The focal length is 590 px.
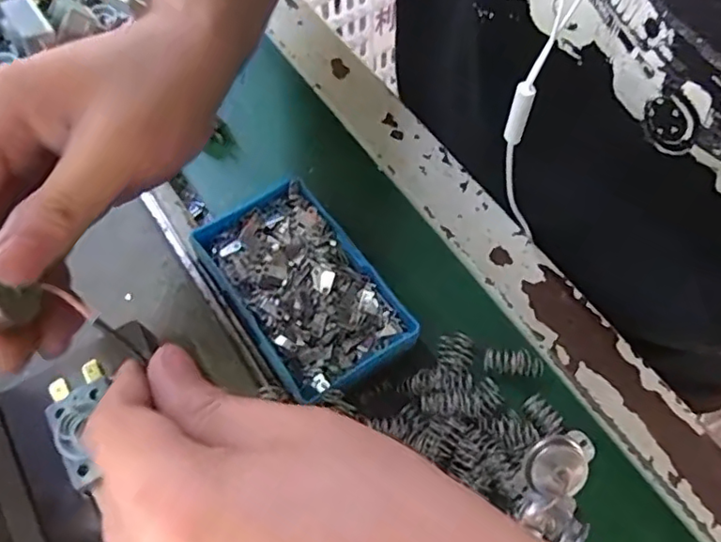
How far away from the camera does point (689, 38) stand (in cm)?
19.9

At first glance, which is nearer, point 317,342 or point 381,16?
point 317,342

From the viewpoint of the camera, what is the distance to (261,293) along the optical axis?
314 mm

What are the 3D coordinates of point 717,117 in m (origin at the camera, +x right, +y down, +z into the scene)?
(0.125, -0.053, 0.209)

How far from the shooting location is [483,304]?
12.59 inches

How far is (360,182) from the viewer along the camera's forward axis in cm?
36.4

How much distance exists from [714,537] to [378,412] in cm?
16.3

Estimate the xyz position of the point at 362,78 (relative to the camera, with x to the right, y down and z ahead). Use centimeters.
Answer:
(0.2, -12.5, 38.6)

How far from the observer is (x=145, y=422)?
15.5 centimetres

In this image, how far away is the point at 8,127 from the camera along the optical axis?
0.622ft

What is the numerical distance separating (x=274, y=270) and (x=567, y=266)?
168 mm

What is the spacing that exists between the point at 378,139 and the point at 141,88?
18.7 cm

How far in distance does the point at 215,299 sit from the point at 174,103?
4.64 inches

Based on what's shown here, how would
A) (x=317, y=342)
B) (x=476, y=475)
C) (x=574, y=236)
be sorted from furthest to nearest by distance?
(x=574, y=236) > (x=317, y=342) > (x=476, y=475)

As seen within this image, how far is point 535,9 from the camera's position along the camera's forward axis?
259 millimetres

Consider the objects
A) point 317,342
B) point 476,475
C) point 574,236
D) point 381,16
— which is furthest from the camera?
point 381,16

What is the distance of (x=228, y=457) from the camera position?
0.14 m

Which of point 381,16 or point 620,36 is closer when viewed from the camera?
point 620,36

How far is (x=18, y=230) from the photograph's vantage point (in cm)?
18.4

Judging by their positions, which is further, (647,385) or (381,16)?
(381,16)

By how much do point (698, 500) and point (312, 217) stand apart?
0.23 metres

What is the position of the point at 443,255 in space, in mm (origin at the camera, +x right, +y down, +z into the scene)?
(47, -8, 333)

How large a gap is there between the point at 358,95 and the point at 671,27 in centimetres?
20.7
